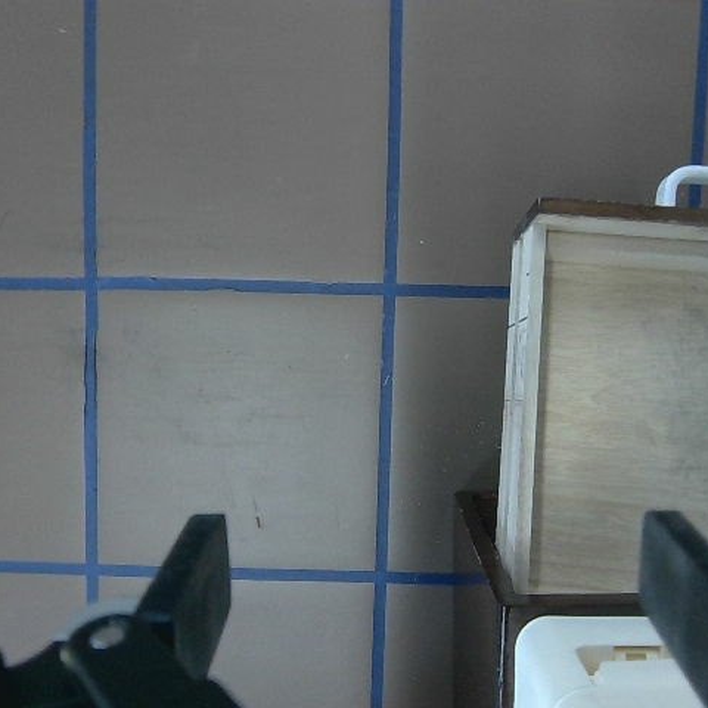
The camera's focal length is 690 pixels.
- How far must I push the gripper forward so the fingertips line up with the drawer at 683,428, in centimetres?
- 27.7 cm
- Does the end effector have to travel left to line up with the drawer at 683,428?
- no
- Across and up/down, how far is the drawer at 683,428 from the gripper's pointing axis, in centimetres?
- 17.3 cm right and 6.7 cm down
